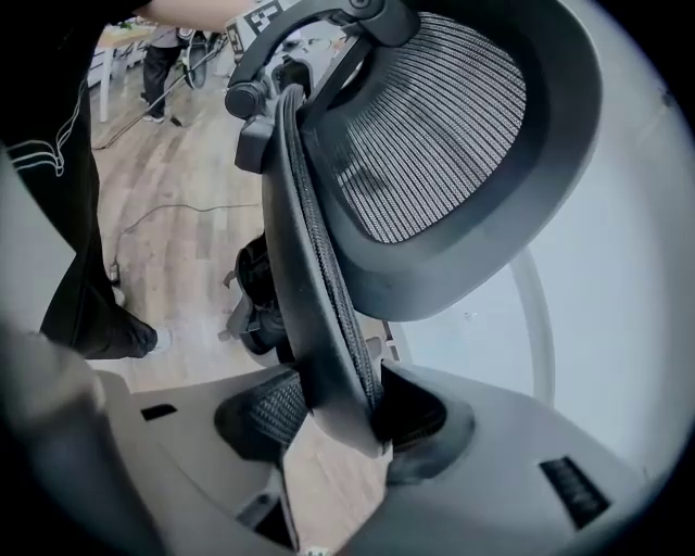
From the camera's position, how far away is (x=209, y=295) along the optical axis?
2.507 ft

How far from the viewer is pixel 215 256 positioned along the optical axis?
2.817 ft

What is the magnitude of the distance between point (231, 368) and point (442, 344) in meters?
1.490

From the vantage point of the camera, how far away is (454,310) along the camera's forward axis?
3.796ft

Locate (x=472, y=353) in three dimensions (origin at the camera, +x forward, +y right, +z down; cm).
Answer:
(109.5, 104.3, 63.2)

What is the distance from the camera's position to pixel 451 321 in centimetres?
116.3

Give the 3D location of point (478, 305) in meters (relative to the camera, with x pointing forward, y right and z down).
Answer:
(1.075, 1.025, 0.221)

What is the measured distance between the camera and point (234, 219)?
102.3 centimetres

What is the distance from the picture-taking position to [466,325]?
1116 millimetres

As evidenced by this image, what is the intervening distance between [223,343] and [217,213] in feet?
2.888

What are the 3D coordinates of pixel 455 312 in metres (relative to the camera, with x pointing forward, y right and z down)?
(1.152, 0.860, 0.276)

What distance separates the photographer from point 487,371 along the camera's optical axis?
3.357 ft

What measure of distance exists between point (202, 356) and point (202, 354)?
1.1 centimetres

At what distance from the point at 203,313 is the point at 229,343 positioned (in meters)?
0.220

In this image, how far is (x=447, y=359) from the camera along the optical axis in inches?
46.30

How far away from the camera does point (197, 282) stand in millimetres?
736
